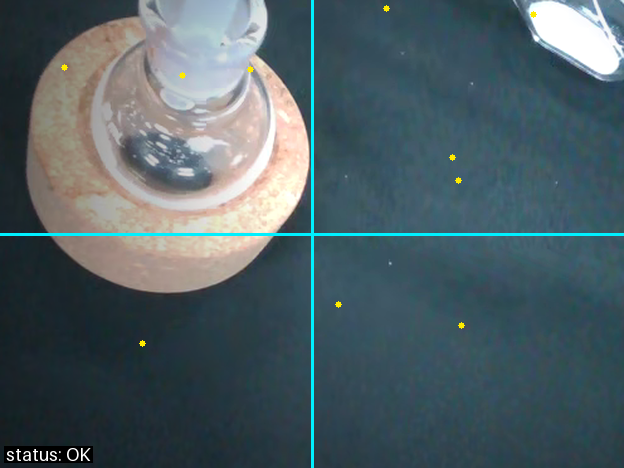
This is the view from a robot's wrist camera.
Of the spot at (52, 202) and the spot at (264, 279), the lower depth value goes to the spot at (52, 202).
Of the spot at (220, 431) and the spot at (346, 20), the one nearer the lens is the spot at (220, 431).
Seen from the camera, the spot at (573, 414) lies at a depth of 26.8 cm.
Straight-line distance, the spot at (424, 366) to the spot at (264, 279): 6.1 cm.
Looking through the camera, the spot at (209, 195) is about 21.1 cm away.
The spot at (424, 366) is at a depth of 25.4 cm.
